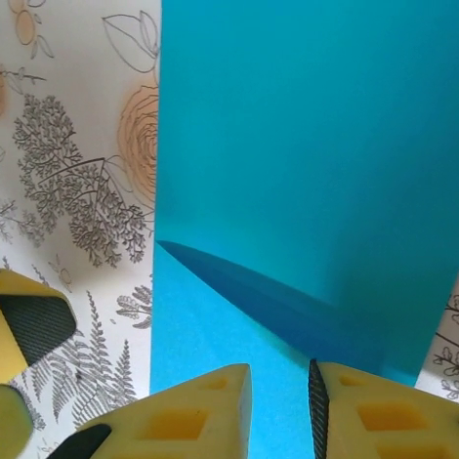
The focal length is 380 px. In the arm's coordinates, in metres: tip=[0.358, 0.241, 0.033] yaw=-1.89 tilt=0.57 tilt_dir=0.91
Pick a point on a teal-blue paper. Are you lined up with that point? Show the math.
Teal-blue paper: at (335, 131)
Going straight down, the gripper lands at: (319, 339)
Error right in the image: about 0.004 m
Error up in the image: about 0.058 m
Image right, in the arm's axes = (cos(yaw), sin(yaw)) = (cos(-1.89), sin(-1.89)) = (-0.314, -0.949)
Image up, in the arm's axes = (-sin(yaw), cos(yaw)) = (0.949, -0.314)
Move = error right * image right + error up * image up = 0.004 * (-0.314, -0.949) + 0.058 * (0.949, -0.314) = (0.054, -0.022) m
Target = tip + move = (0.358, 0.241) + (0.054, -0.022) = (0.412, 0.219) m
Length of the move = sqrt(0.054^2 + (-0.022)^2) = 0.058 m
Lined up (within 0.02 m)? 0.058 >= 0.02, so no
